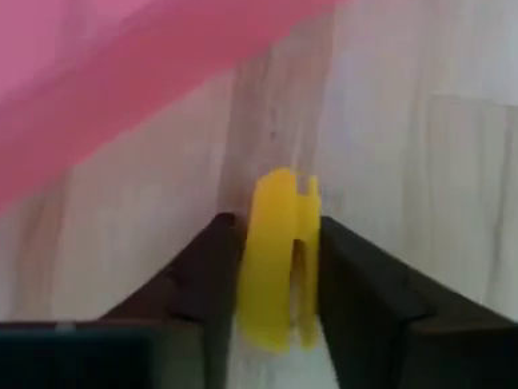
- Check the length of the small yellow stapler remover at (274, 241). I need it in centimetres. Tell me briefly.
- A ruler laid along the small yellow stapler remover at (274, 241) would read about 3.7 cm.
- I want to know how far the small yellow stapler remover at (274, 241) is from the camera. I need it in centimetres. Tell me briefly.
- The small yellow stapler remover at (274, 241) is at a depth of 8.5 cm.
